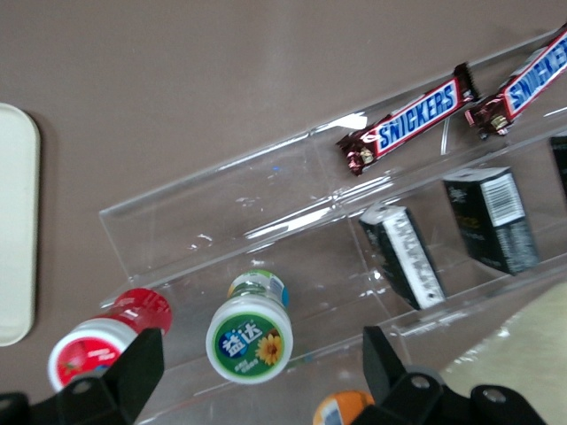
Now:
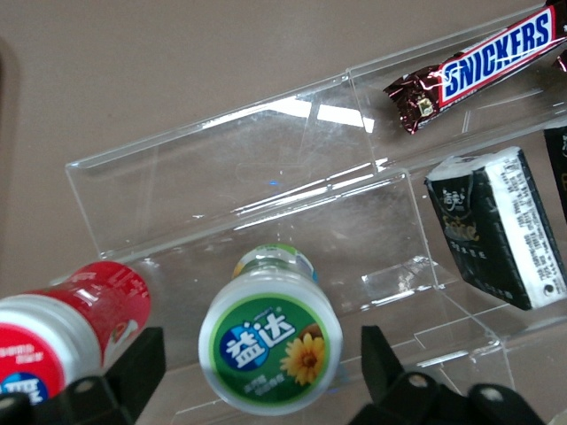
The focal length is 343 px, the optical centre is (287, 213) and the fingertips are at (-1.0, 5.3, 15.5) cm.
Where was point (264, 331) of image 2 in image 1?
[244, 334]
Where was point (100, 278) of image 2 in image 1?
[137, 301]
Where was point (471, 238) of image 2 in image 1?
[384, 263]
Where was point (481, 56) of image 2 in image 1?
[405, 117]
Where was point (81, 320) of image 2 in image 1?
[132, 332]
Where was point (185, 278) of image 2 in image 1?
[195, 296]
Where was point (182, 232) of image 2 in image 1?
[190, 260]
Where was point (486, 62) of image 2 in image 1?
[409, 122]
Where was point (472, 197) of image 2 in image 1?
[380, 238]
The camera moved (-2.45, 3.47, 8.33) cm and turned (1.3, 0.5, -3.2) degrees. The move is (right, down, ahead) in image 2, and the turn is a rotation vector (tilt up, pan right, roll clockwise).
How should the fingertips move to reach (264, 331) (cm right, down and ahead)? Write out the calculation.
In image 1: (244, 334)
Lens distortion: small
Corrected for the turn = (244, 334) rotated by (-1.3, -0.5, 3.2) degrees = (234, 340)
Parallax in x = 234 - 264 = -30 px
Pixels from centre = 234 - 287 = -53 px
Depth = (focal length × move right - pixels from centre × move ahead) / parallax = (343 × (-2.45) - (-53) × 8.33) / (-30) = (-840.35 - (-441.49)) / (-30) = -398.86 / (-30) = 13.3 cm
Right of the camera = (x - centre x) × depth / focal length = (264 - 287) × 13.3 / 343 = -0.9 cm
Down from the camera = (y - centre y) × depth / focal length = (331 - 213) × 13.3 / 343 = 4.6 cm
From the fingertips = (right, down, depth) - fingertips = (-0.9, 4.6, 13.3) - (-1.0, 5.3, 15.5) = (0.1, -0.7, -2.2) cm
Would closing now pinch that exact spot? yes
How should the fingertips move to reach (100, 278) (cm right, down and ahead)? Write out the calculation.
In image 1: (137, 301)
Lens distortion: small
Corrected for the turn = (137, 301) rotated by (-1.3, -0.5, 3.2) degrees = (128, 301)
Parallax in x = 128 - 100 = 28 px
Pixels from centre = 128 - 287 = -159 px
Depth = (focal length × move right - pixels from centre × move ahead) / parallax = (343 × (-2.45) - (-159) × 8.33) / 28 = (-840.35 - (-1324.47)) / 28 = 484.12 / 28 = 17.3 cm
Right of the camera = (x - centre x) × depth / focal length = (100 - 287) × 17.3 / 343 = -9.4 cm
Down from the camera = (y - centre y) × depth / focal length = (278 - 213) × 17.3 / 343 = 3.3 cm
From the fingertips = (right, down, depth) - fingertips = (-9.4, 3.3, 17.3) - (-1.0, 5.3, 15.5) = (-8.4, -2.0, 1.8) cm
Would closing now pinch that exact spot? no
